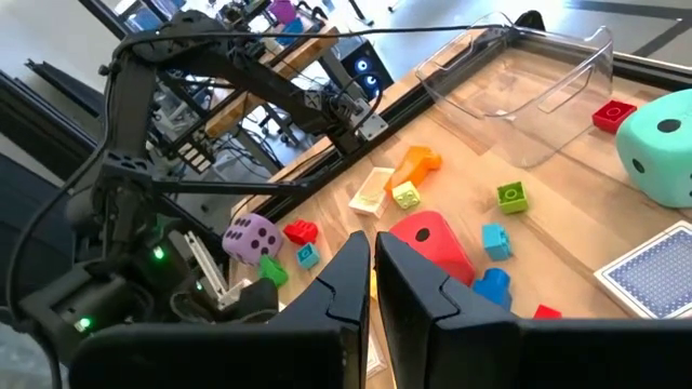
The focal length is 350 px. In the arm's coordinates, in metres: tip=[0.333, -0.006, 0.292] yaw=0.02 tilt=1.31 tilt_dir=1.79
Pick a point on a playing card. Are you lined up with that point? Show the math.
Playing card: pixel (644, 279)
Where the gripper would land if it went straight down: below the image
Gap right in the image ~ 0.102 m
Gap up in the image ~ 0.115 m
Image right, in the arm's axes = (cos(yaw), sin(yaw)) = (cos(0.02), sin(0.02)) = (1.000, 0.020)
Image up, in the arm's axes = (-sin(yaw), cos(yaw)) = (-0.020, 1.000)
Move = gap right * image right + gap up * image up = 0.102 * (1.000, 0.020) + 0.115 * (-0.020, 1.000) = (0.100, 0.117) m
New position = tip + move = (0.333, -0.006) + (0.100, 0.117) = (0.433, 0.111) m
Length of the move = sqrt(0.100**2 + 0.117**2) = 0.154 m
Lined up (within 0.02 m)? 0.154 >= 0.02, so no
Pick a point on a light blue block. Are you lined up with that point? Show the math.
Light blue block: pixel (495, 238)
Where the gripper would land if it went straight down: below the image
Gap right in the image ~ 0.005 m
Gap up in the image ~ 0.202 m
Image right, in the arm's axes = (cos(yaw), sin(yaw)) = (cos(0.02), sin(0.02)) = (1.000, 0.020)
Image up, in the arm's axes = (-sin(yaw), cos(yaw)) = (-0.020, 1.000)
Move = gap right * image right + gap up * image up = 0.005 * (1.000, 0.020) + 0.202 * (-0.020, 1.000) = (0.001, 0.202) m
New position = tip + move = (0.333, -0.006) + (0.001, 0.202) = (0.334, 0.196) m
Length of the move = sqrt(0.001**2 + 0.202**2) = 0.202 m
Lined up (within 0.02 m)? 0.202 >= 0.02, so no
